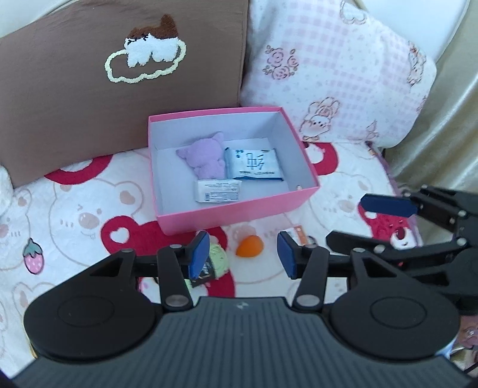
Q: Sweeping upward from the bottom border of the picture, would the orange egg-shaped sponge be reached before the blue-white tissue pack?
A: yes
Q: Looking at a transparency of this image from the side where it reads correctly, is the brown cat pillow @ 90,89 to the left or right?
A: left
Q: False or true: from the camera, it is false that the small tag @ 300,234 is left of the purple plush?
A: true
